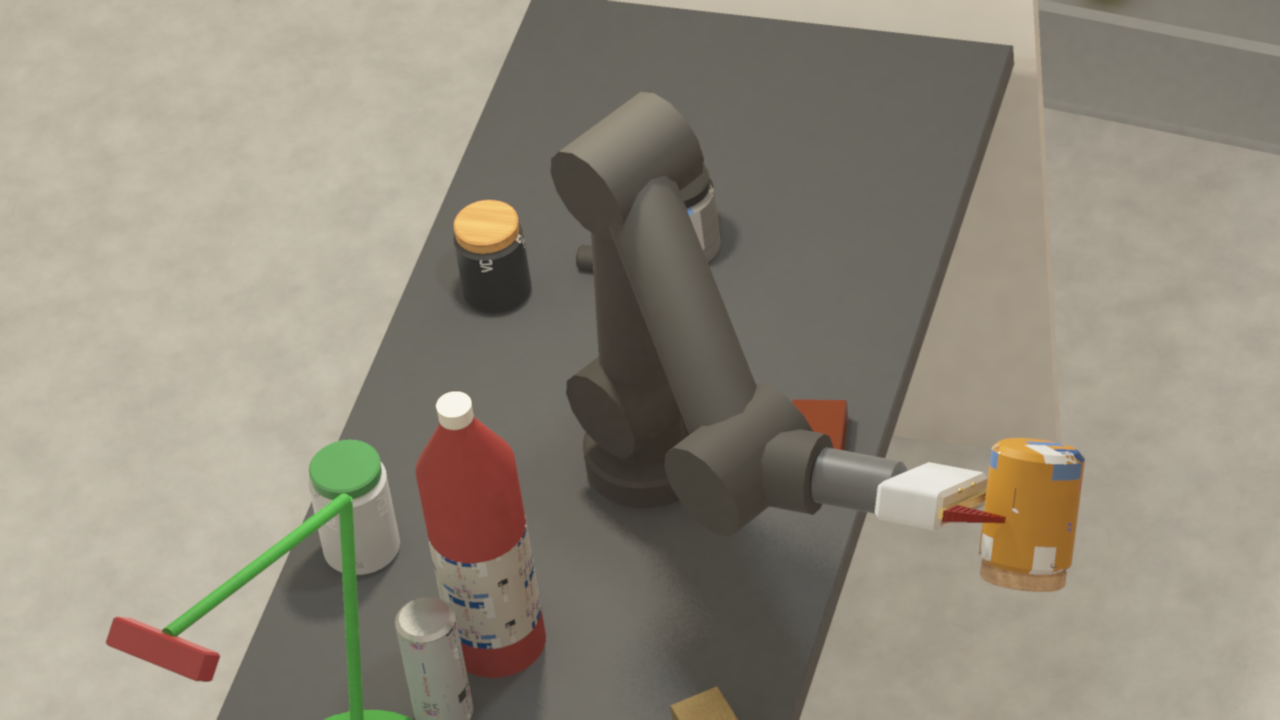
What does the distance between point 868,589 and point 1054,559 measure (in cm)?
125.9

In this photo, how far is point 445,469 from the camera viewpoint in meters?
3.980

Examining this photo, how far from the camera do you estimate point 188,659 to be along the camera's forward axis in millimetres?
3667

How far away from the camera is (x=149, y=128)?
5.723 m

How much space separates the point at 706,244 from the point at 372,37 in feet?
4.651

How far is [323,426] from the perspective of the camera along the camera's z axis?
5331mm

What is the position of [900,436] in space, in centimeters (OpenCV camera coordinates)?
(29.6, 8.7, 522.6)

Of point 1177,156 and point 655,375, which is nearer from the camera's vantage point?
point 655,375

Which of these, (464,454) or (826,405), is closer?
(464,454)

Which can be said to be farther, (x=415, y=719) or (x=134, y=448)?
(x=134, y=448)

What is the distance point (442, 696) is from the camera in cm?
406.9

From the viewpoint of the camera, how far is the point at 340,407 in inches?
210.60

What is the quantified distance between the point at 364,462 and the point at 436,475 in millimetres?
220

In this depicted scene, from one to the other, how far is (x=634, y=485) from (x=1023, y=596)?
90.5 cm

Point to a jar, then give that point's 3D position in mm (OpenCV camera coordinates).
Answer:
(491, 257), at (-142, -98, 4418)

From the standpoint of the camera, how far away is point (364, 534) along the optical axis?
4.212m

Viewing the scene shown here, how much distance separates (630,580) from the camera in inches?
166.03

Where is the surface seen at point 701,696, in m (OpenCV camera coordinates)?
(0.054, 0.296, 4.052)
